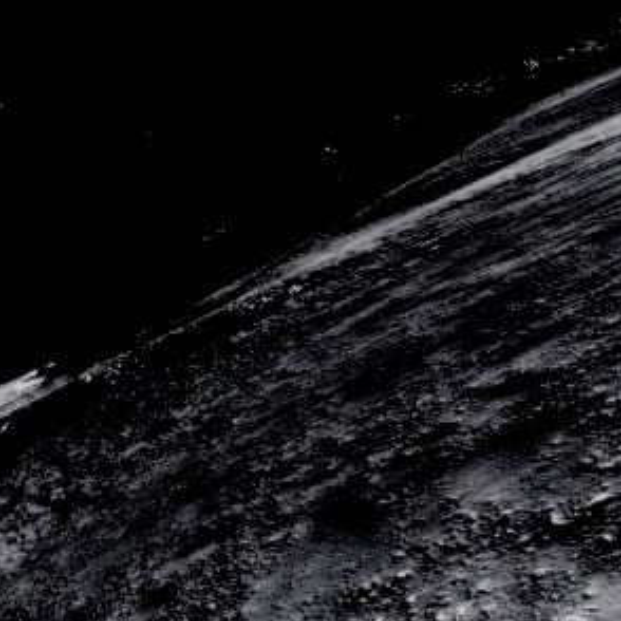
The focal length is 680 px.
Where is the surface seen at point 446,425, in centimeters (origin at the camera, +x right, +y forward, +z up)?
(128, 625, -109)

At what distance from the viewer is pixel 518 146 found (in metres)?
45.9

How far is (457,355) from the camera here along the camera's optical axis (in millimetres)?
8297

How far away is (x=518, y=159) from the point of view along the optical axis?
4158 cm

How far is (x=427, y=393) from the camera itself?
7607 mm

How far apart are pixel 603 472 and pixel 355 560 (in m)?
1.89

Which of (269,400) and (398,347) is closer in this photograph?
(398,347)

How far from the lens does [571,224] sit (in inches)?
451

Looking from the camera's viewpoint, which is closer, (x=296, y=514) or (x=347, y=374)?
(x=296, y=514)

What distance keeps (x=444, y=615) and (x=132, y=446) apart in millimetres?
16693

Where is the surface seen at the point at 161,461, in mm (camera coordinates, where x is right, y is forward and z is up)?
(-3205, 14693, -3312)

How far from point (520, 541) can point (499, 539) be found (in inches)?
7.5

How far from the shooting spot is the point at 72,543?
1240cm

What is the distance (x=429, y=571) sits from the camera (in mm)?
4038

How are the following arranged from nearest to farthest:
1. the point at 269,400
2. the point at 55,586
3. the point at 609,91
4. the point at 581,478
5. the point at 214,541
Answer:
the point at 581,478 → the point at 214,541 → the point at 55,586 → the point at 269,400 → the point at 609,91

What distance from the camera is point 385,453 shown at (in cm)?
661

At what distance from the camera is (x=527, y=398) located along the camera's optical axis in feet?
18.5

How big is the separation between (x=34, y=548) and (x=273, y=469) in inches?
331

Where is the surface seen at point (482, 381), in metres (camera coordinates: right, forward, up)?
(1.76, 6.80, -0.74)

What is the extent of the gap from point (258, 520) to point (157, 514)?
3.90 meters

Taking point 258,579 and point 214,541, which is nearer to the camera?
point 258,579

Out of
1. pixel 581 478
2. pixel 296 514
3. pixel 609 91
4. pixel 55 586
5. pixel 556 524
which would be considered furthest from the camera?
pixel 609 91

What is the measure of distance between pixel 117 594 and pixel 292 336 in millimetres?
12372
